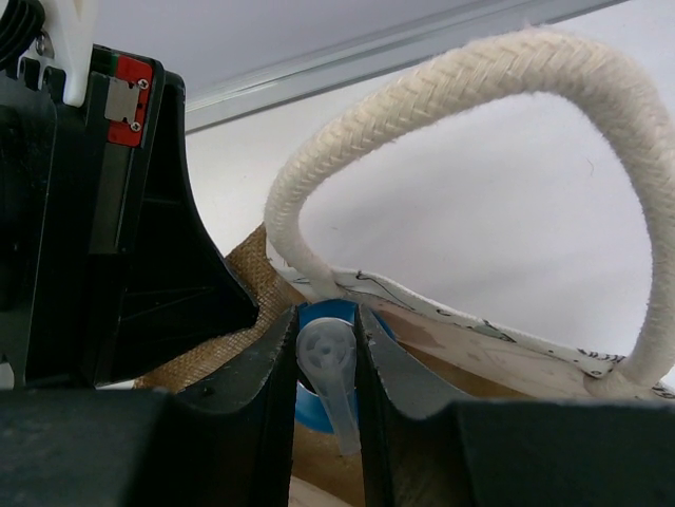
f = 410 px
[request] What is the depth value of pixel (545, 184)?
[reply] around 33 centimeters
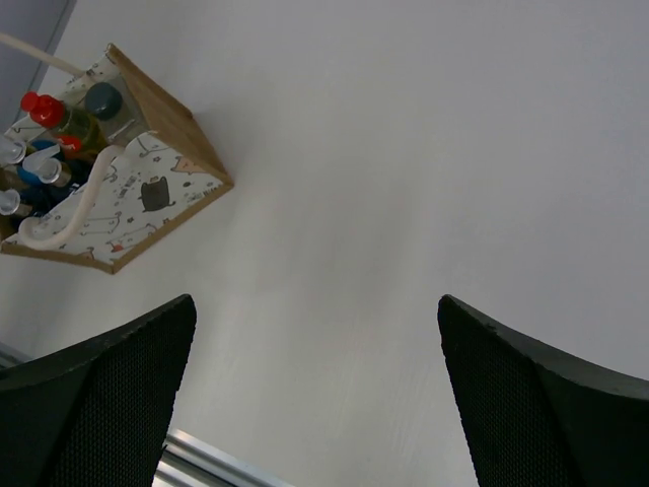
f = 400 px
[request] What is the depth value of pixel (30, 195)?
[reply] around 43 centimeters
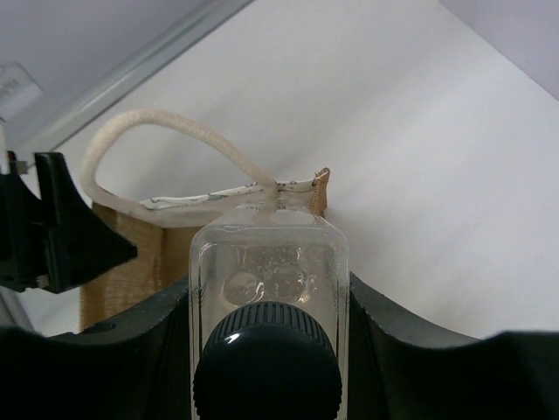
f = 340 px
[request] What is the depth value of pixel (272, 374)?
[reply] around 8 centimeters
